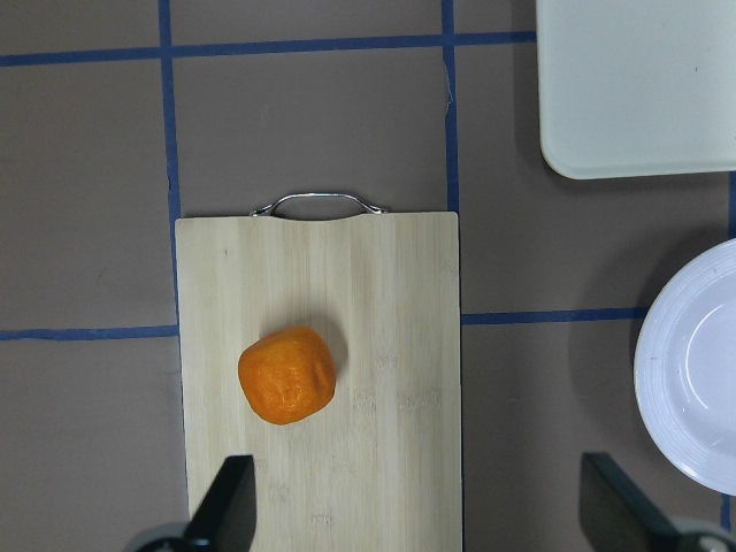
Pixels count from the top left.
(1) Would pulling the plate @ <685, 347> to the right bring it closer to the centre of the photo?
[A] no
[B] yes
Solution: A
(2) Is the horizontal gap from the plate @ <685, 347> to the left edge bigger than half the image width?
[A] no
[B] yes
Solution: B
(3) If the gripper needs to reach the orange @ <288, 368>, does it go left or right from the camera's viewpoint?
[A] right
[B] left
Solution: B
